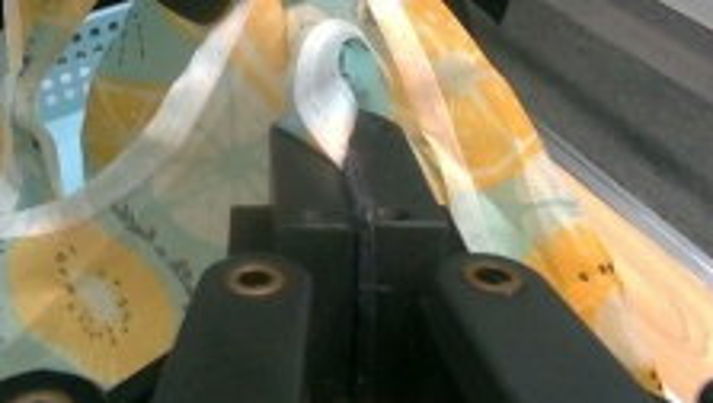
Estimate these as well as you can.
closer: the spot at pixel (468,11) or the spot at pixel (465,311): the spot at pixel (465,311)
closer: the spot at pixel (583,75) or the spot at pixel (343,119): the spot at pixel (343,119)
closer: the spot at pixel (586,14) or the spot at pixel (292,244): the spot at pixel (292,244)
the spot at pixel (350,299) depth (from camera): 84 millimetres
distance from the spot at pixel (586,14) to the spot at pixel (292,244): 1883 millimetres
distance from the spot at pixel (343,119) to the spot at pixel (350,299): 35 millimetres
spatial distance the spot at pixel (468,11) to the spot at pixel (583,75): 301 millimetres
